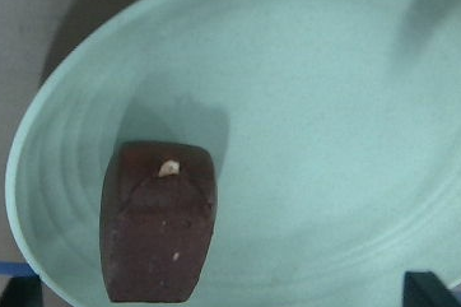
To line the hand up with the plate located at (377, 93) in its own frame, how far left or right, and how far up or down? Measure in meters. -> 0.060 m to the right / 0.045 m up
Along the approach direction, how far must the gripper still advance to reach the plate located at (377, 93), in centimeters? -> 5.7 cm
